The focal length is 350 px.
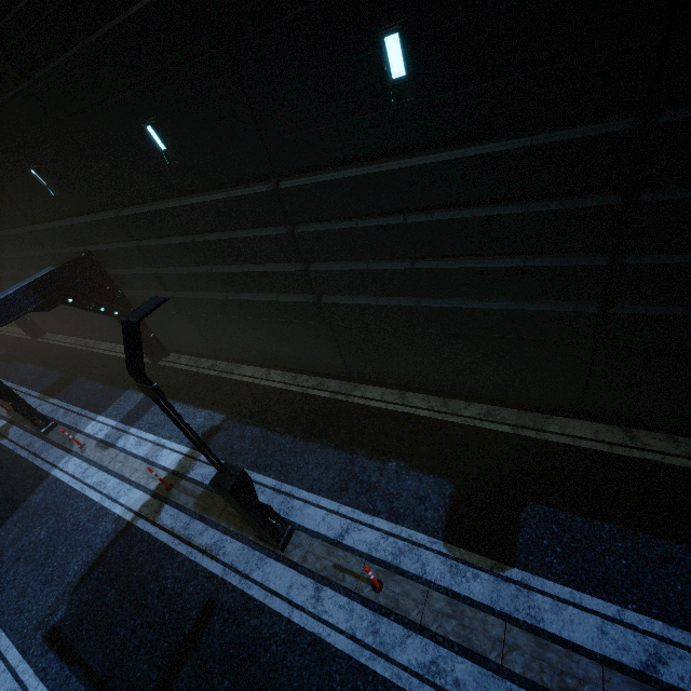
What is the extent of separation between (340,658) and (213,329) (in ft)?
32.9

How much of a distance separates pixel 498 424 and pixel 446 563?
333 cm

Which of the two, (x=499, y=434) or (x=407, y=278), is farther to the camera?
(x=499, y=434)

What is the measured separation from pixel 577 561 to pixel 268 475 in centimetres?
664

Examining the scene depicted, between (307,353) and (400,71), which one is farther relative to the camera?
(307,353)

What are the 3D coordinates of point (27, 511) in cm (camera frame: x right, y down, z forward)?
(-936, 488, 1017)

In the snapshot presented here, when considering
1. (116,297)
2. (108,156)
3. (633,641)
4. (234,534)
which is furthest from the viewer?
(116,297)

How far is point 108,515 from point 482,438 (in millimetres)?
9900

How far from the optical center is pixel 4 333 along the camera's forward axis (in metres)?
23.1

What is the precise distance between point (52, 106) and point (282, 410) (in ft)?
31.3

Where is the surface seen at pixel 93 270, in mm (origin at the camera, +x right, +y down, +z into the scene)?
(-8910, -2652, 12211)

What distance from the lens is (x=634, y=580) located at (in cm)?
550

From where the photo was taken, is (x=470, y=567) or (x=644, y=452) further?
(x=644, y=452)

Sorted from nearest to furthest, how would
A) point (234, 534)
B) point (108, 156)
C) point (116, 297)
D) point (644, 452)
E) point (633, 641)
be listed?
point (633, 641) → point (644, 452) → point (234, 534) → point (108, 156) → point (116, 297)

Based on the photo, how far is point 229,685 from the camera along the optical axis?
5.86 meters

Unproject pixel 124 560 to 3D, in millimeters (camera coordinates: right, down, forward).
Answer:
(-5192, 5065, 8125)

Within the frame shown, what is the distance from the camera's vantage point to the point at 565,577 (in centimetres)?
576

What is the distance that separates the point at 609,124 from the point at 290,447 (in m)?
8.90

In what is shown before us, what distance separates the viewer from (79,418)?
1312 cm

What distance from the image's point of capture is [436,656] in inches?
214

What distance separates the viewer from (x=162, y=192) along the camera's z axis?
8.94 meters

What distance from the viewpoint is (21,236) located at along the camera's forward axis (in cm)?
1373

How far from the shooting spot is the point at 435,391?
950 centimetres
